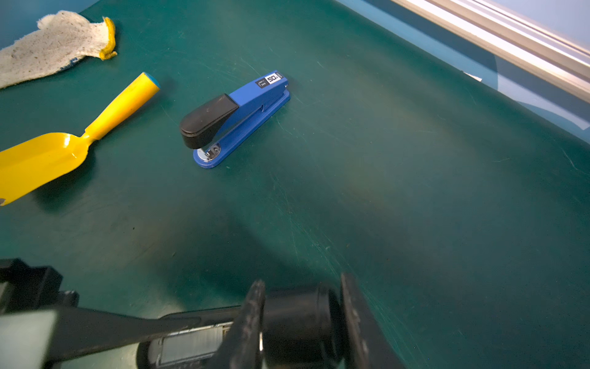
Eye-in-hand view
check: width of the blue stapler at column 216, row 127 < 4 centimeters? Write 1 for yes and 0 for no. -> 0
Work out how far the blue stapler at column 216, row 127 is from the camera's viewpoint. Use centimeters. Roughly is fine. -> That's 22 centimeters.
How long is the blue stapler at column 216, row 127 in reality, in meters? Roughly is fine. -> Somewhere around 0.14 meters.
